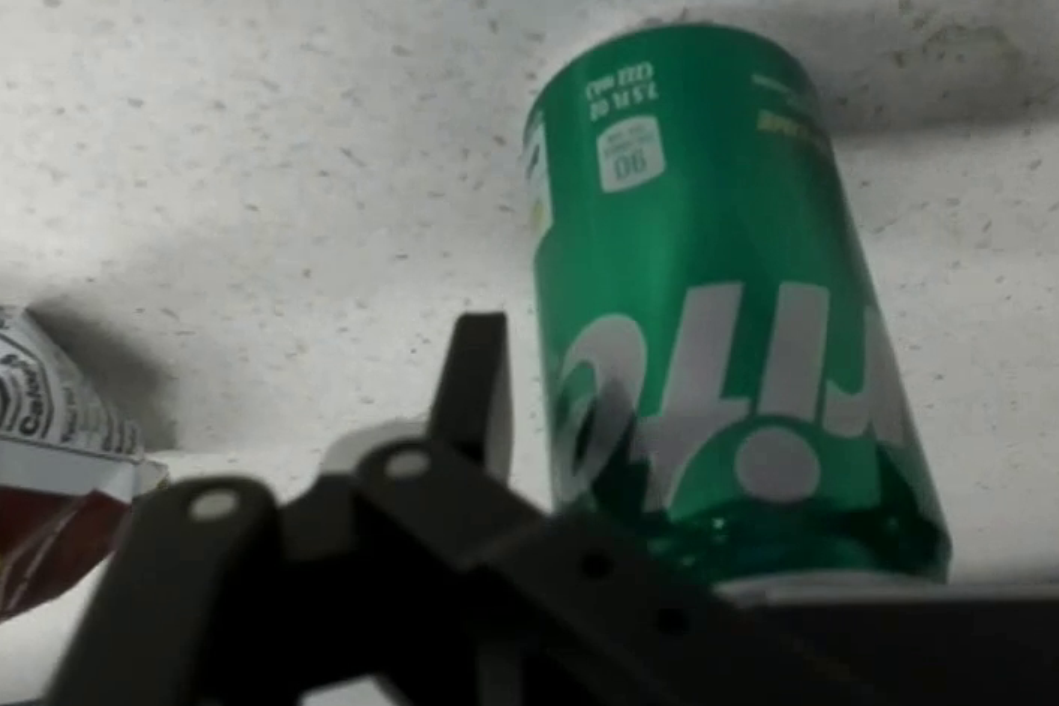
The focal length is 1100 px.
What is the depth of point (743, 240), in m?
0.163
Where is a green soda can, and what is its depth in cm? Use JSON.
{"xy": [707, 252], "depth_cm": 16.2}
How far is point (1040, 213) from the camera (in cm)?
25.5
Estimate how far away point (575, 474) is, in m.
0.155
